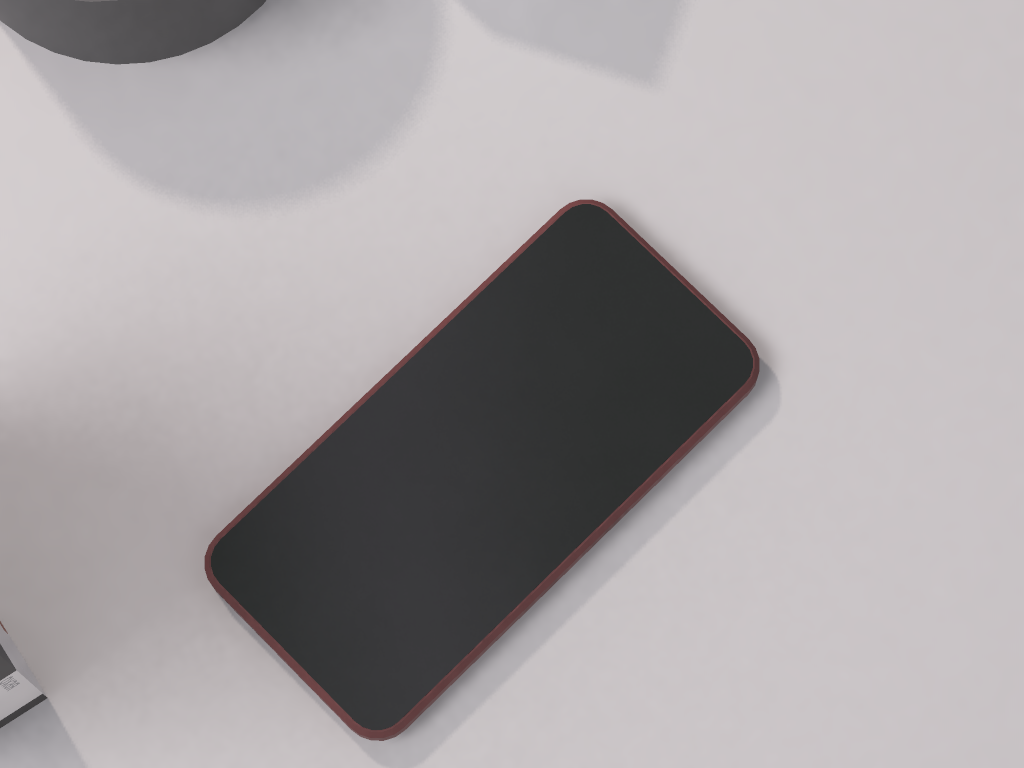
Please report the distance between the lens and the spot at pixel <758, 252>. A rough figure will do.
84 cm.
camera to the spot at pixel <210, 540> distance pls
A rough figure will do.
83 cm.
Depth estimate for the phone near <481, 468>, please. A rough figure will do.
82 cm.
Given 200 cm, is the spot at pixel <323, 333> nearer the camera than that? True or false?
True.
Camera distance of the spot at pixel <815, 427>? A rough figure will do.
83 cm.
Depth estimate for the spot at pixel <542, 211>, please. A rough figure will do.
85 cm.
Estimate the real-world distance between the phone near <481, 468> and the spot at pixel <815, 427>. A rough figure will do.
9 cm.
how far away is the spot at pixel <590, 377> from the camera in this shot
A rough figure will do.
83 cm.
